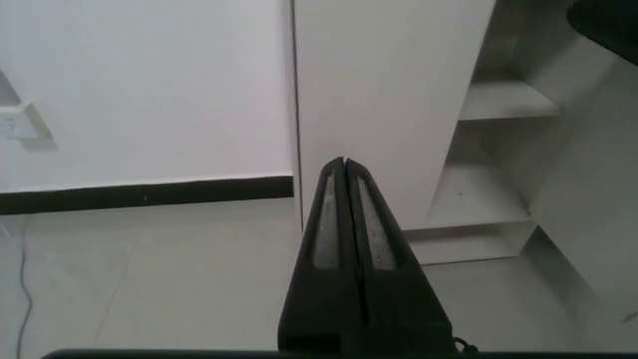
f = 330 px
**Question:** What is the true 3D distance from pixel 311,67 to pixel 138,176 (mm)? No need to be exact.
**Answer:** Just about 552 millimetres.

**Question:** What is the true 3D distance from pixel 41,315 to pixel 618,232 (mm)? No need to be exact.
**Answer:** Just about 1004 millimetres.

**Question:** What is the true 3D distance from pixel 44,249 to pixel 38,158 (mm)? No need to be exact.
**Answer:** Just about 202 millimetres.

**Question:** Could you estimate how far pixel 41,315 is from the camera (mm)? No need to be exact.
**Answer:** 616 millimetres.

